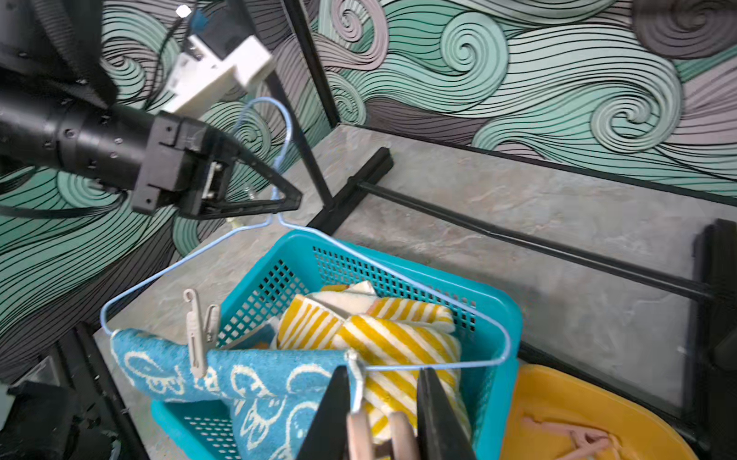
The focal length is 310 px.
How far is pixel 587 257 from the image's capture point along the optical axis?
42.7cm

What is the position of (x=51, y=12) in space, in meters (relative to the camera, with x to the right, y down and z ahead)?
(-0.175, -0.113, 0.172)

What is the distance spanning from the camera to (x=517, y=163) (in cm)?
60.9

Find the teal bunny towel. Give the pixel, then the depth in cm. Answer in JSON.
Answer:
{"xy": [266, 380], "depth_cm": 27.7}

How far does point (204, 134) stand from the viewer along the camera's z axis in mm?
205

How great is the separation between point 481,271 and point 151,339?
0.421 m

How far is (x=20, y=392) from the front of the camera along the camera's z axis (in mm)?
364

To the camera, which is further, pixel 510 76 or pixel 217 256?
pixel 217 256

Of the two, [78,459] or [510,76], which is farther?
[510,76]

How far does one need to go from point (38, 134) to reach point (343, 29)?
0.698m

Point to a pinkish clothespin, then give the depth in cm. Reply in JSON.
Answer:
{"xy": [407, 453], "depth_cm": 6.9}

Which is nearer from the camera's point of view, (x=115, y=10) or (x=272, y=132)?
(x=115, y=10)

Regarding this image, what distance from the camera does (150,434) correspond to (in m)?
0.455

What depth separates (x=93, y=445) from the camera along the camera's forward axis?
0.417 meters

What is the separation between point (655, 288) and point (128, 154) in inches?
22.83

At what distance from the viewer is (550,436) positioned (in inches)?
12.78

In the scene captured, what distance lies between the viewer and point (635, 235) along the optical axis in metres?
0.448

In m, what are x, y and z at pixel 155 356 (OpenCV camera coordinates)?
(-0.199, 0.109, 0.306)

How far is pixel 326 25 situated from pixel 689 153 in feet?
2.567

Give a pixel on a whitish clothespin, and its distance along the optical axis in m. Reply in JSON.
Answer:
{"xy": [196, 333], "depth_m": 0.280}

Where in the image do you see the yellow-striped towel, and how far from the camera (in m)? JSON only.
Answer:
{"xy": [385, 333], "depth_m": 0.299}
